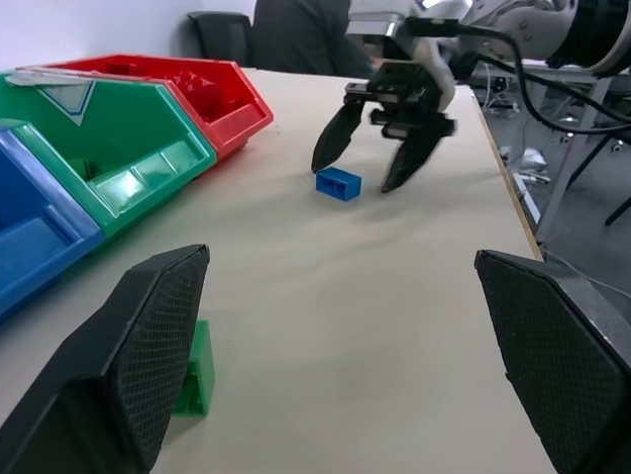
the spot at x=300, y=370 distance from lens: 169mm
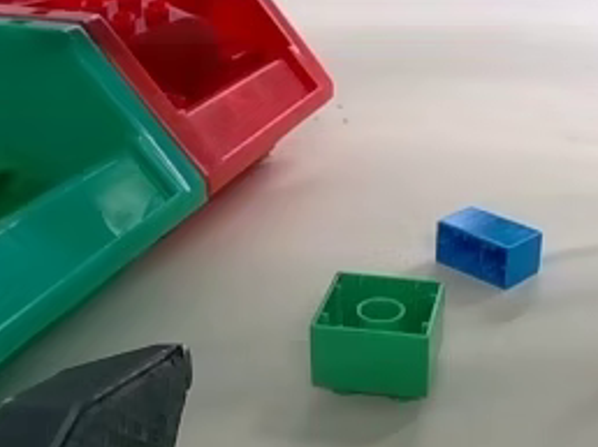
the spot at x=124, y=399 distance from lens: 85mm
